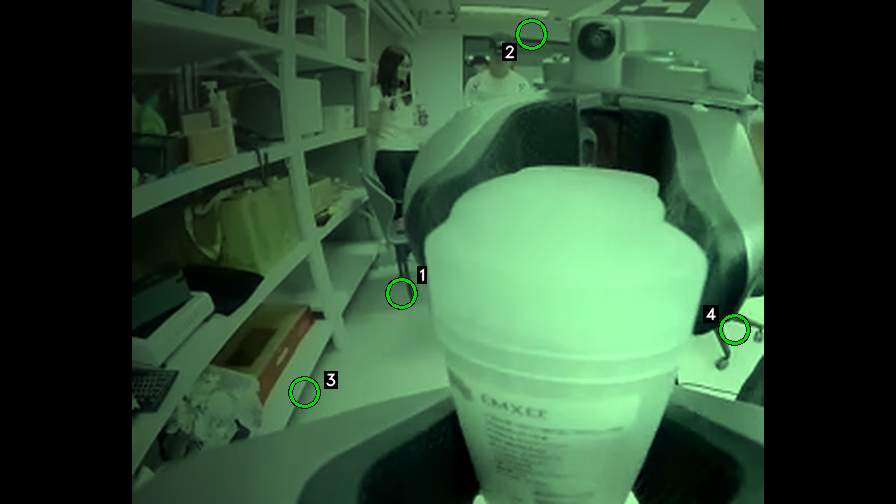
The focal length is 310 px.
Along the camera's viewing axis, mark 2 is 14 ft out.
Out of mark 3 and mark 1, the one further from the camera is mark 1.
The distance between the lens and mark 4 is 4 ft.
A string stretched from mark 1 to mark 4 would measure 7 ft.
